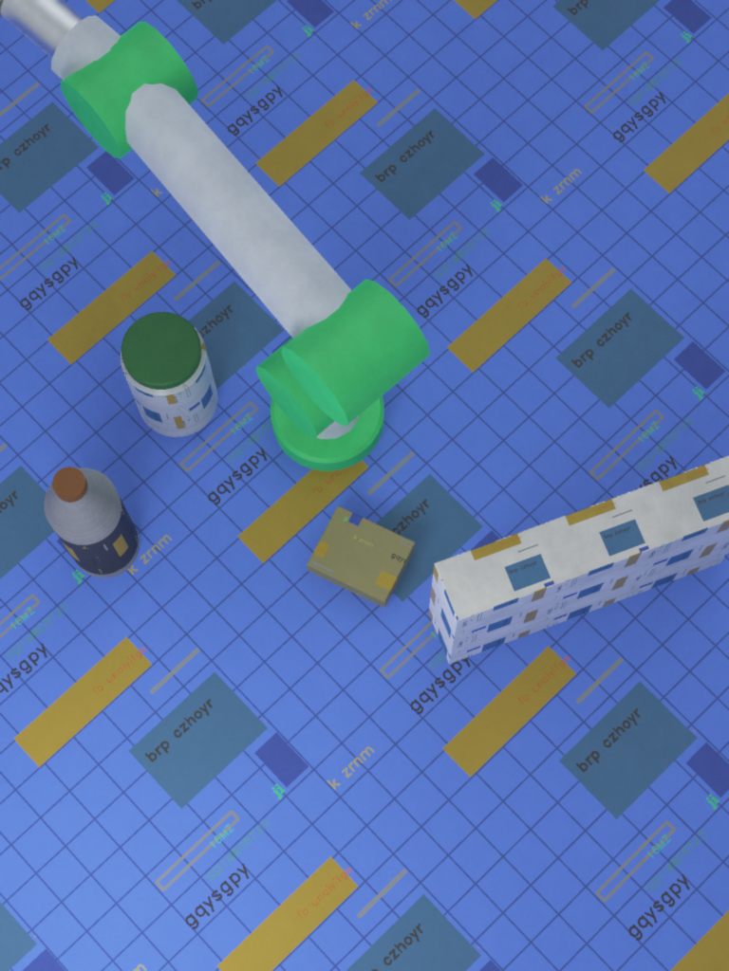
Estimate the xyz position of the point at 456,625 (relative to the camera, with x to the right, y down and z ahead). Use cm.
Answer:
(8.3, 12.6, 154.9)

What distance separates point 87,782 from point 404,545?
39.1 cm

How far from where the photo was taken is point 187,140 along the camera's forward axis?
157.7 cm

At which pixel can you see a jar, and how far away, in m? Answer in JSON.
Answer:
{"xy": [169, 374], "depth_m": 1.651}

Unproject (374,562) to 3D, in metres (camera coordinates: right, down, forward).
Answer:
(0.010, 0.078, 1.723)

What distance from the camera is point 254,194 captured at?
1554 millimetres

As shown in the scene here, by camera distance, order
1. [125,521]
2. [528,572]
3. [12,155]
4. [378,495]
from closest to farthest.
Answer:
[528,572] → [125,521] → [378,495] → [12,155]

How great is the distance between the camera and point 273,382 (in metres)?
1.635

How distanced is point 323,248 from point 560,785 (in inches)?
24.50

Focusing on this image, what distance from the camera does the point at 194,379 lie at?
65.72 inches

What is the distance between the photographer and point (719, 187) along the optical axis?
6.138 ft

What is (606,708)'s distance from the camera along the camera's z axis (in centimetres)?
170.6

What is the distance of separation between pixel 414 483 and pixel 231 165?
39.6cm

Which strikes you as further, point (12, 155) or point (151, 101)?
point (12, 155)

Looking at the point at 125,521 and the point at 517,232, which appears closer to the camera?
the point at 125,521

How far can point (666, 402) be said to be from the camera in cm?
179.9

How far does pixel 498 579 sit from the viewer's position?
1539 millimetres

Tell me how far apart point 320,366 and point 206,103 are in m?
0.564
